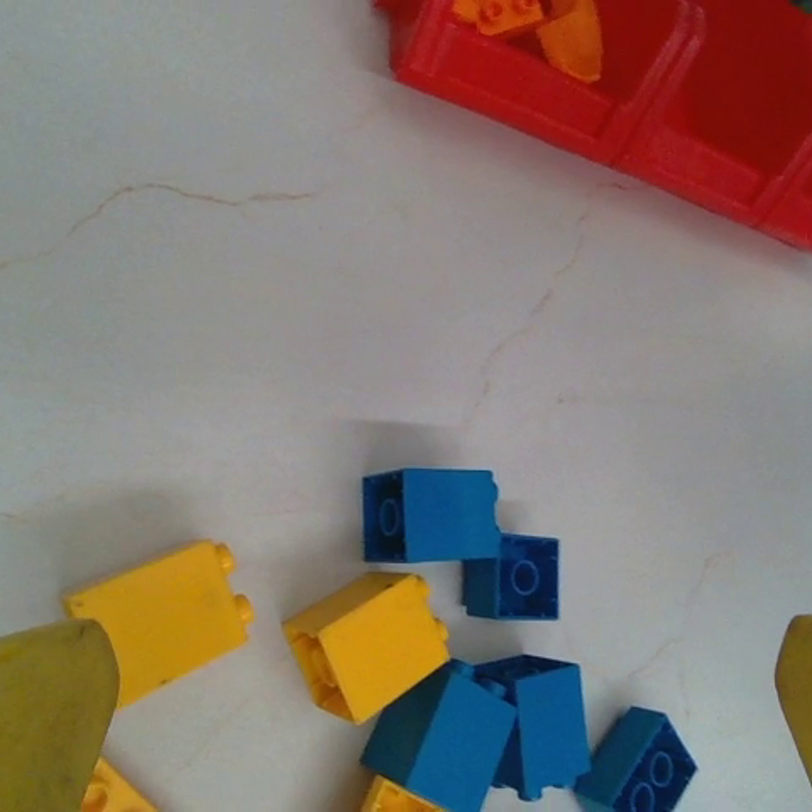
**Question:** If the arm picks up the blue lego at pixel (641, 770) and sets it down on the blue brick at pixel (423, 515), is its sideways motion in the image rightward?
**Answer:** No.

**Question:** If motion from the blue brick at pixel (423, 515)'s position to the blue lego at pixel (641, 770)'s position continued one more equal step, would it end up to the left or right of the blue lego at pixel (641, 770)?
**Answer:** Right.

